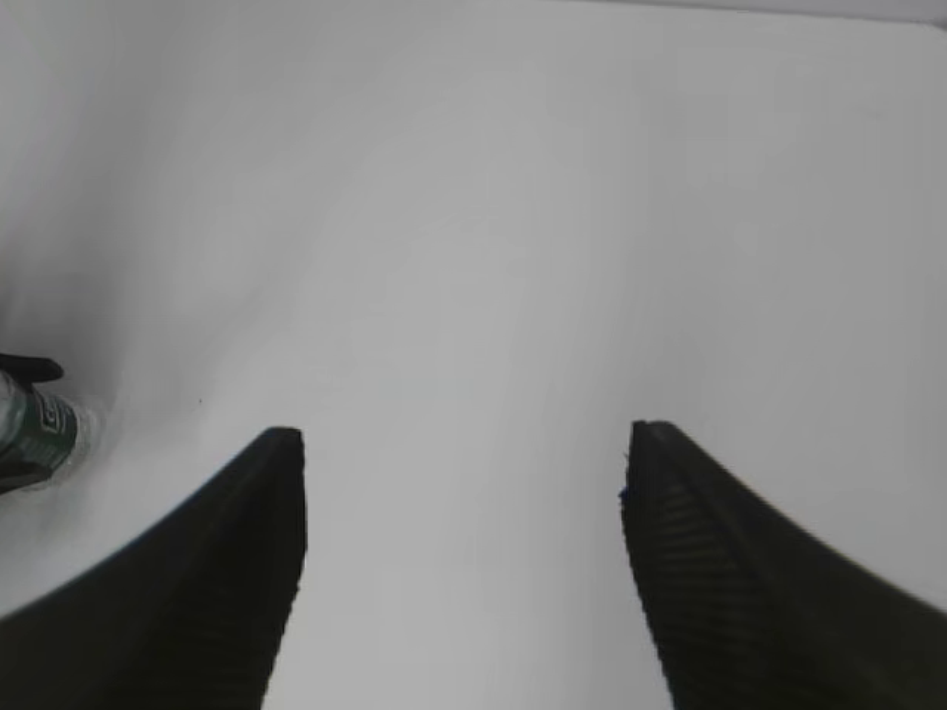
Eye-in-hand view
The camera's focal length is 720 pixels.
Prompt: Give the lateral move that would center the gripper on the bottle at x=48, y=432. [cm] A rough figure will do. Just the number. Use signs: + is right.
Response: -23

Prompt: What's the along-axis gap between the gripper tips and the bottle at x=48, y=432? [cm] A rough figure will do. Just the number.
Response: 26

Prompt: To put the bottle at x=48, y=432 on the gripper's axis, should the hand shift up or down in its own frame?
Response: down

